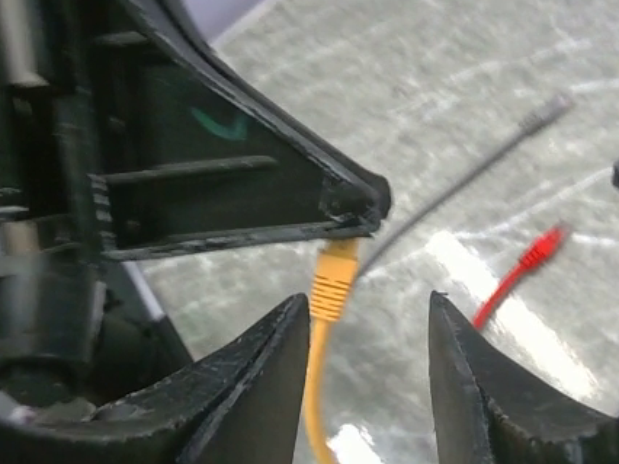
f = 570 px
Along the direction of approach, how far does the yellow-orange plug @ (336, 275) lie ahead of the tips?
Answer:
Estimated 2.7 cm.
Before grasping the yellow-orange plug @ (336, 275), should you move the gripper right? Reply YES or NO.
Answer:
NO
